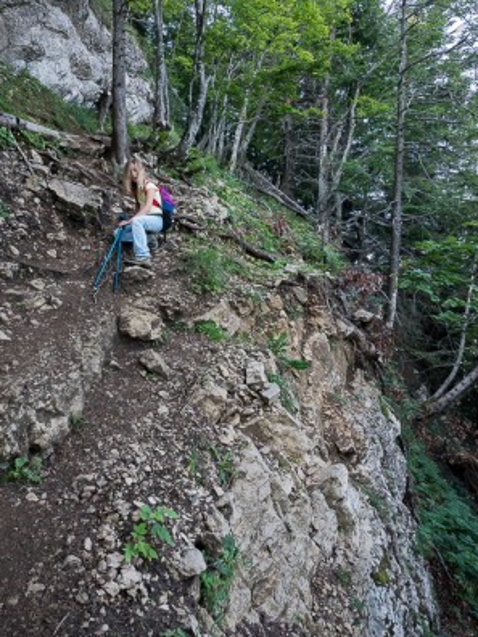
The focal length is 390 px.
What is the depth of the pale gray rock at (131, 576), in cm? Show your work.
Opposite edges: (129, 564), (129, 589)
True size ≈ 15.4 cm
Size in pixels = 589 − 564 = 25 px
Depth = focal length × true size / size in pixels = 390 × 15.4 / 25 = 240.2 cm
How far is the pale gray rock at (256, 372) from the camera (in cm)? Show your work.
Opposite edges: (255, 360), (255, 388)
True size ≈ 32.1 cm
Size in pixels = 388 − 360 = 28 px
Depth = focal length × true size / size in pixels = 390 × 32.1 / 28 = 447.1 cm
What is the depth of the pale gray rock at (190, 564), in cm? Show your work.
Opposite edges: (185, 547), (198, 576)
True size ≈ 21.4 cm
Size in pixels = √((198 − 185)² + (576 − 547)²) = 32 px
Depth = focal length × true size / size in pixels = 390 × 21.4 / 32 = 260.8 cm
